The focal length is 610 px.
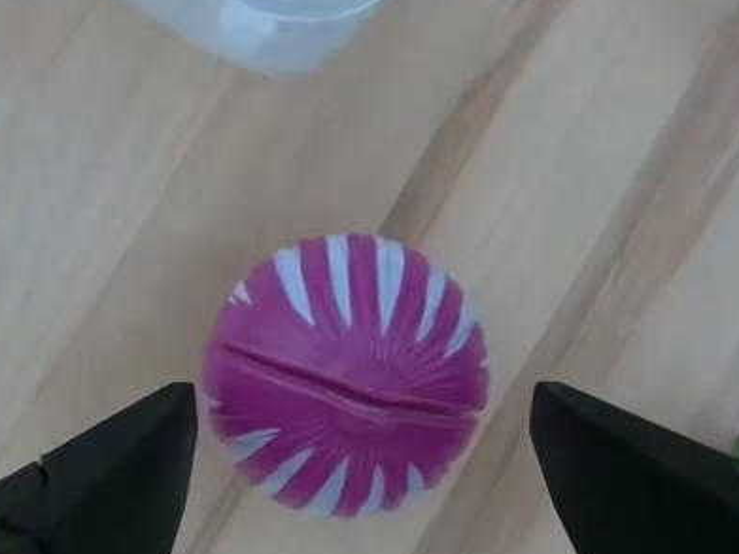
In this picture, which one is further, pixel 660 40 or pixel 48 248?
pixel 660 40

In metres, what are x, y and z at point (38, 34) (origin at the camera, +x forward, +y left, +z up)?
(0.131, 0.073, 0.054)

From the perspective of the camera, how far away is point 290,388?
102mm

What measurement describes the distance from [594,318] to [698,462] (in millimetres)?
81

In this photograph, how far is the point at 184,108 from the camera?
13.7 cm

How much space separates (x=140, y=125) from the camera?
0.443 feet

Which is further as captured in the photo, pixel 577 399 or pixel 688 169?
pixel 688 169

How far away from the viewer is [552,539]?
15.2 centimetres

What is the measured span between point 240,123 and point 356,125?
0.088ft

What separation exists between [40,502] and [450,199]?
112mm

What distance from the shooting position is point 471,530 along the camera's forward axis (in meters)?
0.15

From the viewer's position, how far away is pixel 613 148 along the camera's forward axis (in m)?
0.16

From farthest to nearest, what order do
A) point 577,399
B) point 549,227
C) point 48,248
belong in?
point 549,227, point 48,248, point 577,399

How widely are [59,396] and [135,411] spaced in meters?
0.06

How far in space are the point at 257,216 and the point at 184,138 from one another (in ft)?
0.08

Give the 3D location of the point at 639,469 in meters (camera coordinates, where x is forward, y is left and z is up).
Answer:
(0.079, -0.034, -0.024)

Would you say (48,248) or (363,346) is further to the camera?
(48,248)

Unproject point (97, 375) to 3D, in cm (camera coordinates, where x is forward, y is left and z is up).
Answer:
(13.2, 6.1, -2.2)

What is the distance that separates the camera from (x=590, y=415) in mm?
92

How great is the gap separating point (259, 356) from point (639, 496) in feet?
0.20

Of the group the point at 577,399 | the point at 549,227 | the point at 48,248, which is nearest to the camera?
the point at 577,399

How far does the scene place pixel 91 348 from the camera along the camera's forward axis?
0.13m

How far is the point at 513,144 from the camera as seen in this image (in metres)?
0.15
